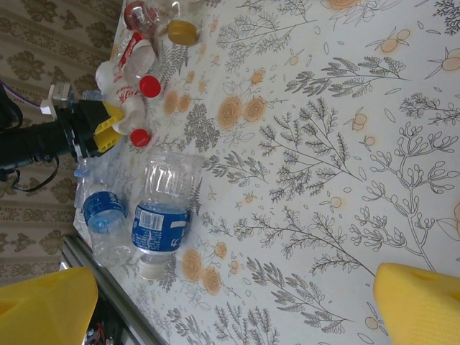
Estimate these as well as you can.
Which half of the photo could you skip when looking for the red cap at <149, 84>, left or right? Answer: Right.
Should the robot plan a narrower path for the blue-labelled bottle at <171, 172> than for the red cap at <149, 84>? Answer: No.
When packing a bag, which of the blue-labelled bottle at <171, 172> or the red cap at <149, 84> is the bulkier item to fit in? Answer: The blue-labelled bottle.
